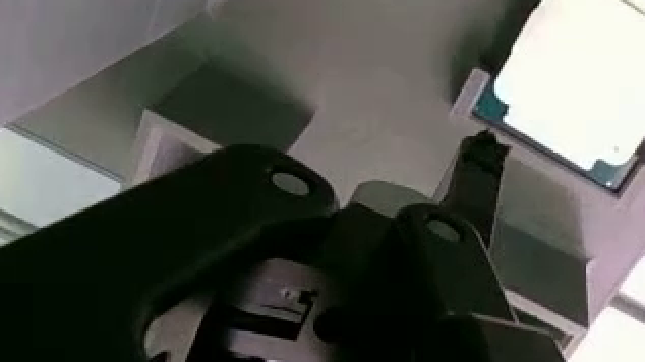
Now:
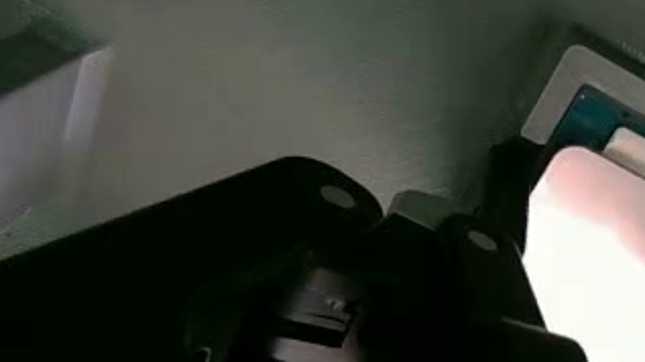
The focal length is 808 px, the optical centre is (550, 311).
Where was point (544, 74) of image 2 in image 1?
out of view
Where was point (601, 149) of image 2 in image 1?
out of view
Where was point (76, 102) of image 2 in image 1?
out of view
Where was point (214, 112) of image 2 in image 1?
out of view
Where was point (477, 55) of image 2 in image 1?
out of view
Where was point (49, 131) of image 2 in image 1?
out of view
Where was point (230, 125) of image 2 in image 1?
out of view
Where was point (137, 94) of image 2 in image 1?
out of view
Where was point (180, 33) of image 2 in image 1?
out of view
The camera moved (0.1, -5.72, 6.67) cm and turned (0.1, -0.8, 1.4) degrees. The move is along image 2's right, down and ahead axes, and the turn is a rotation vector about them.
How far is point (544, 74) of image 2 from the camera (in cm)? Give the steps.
In image 1: out of view, so can't triangulate
Depth: about 13.2 cm
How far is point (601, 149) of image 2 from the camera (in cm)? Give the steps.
In image 1: out of view, so can't triangulate
Depth: about 13.5 cm
